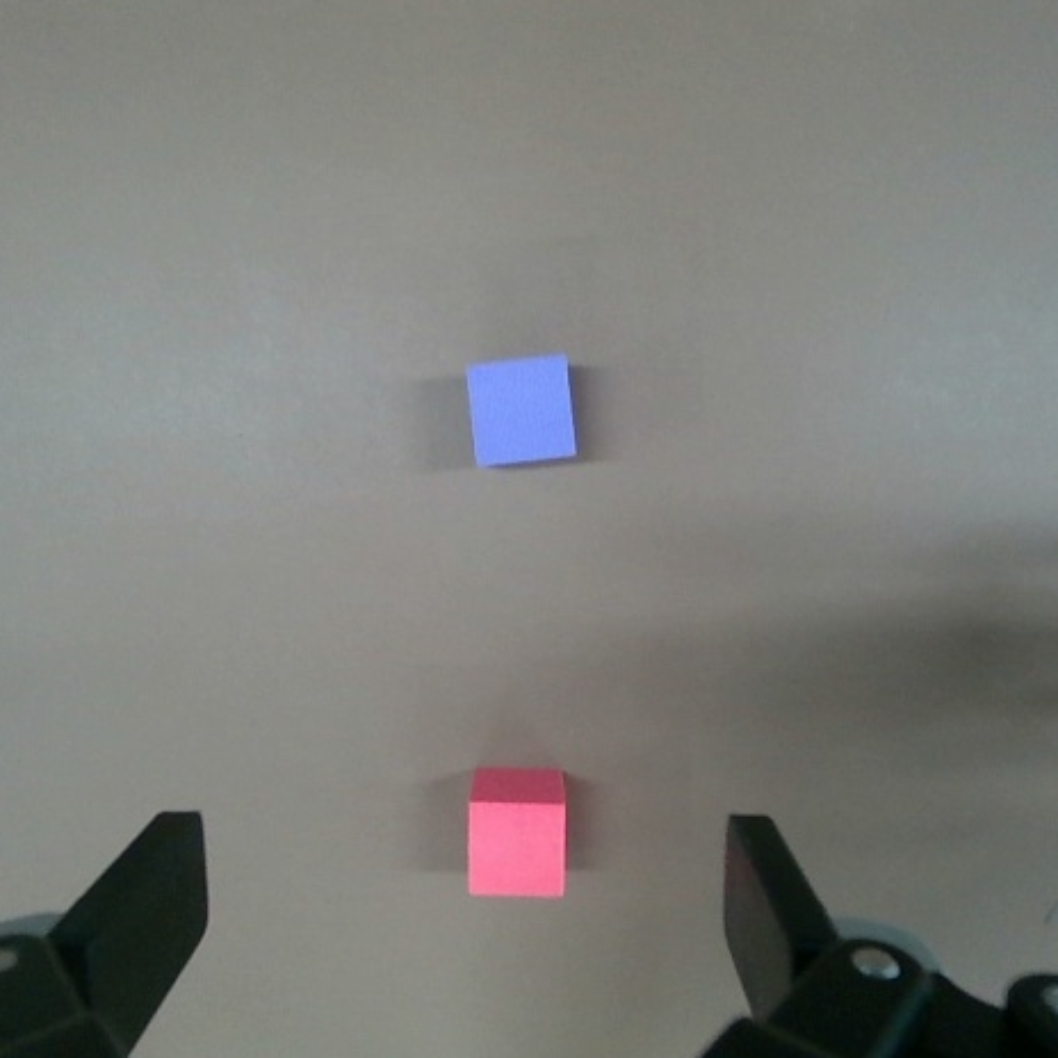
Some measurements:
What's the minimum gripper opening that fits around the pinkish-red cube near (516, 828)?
2.4 inches.

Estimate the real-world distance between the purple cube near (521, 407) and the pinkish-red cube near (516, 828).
10.3 inches.

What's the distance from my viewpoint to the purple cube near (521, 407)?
20.6 inches.

